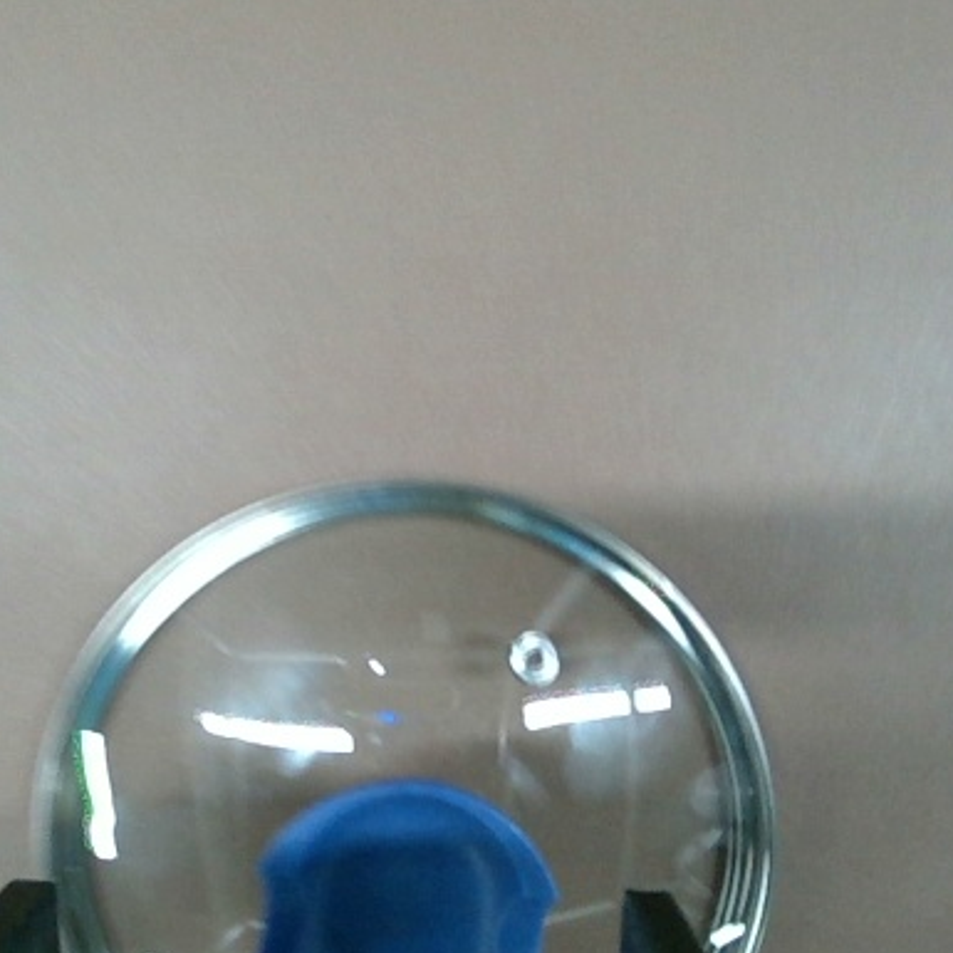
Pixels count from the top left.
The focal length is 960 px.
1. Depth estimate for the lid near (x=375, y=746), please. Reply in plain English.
The lid near (x=375, y=746) lies at roughly 0.230 m from the camera.
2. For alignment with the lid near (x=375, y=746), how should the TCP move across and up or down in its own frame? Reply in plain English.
You point straight at the lid near (x=375, y=746) after moving 0.004 m to the right and 0.017 m up.
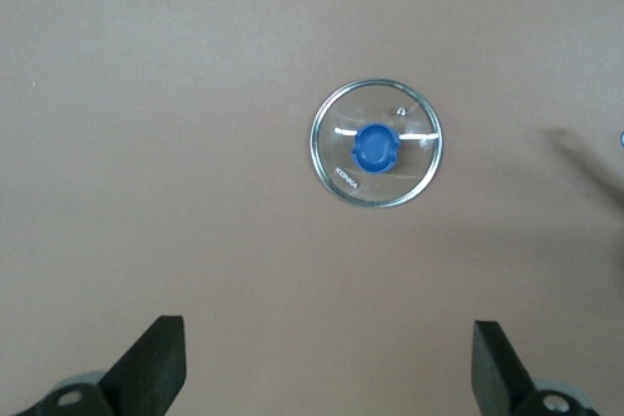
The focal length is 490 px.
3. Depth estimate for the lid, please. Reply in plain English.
The lid lies at roughly 0.592 m from the camera.
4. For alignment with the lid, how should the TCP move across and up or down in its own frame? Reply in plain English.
You point straight at the lid after moving 0.030 m to the right and 0.053 m up.
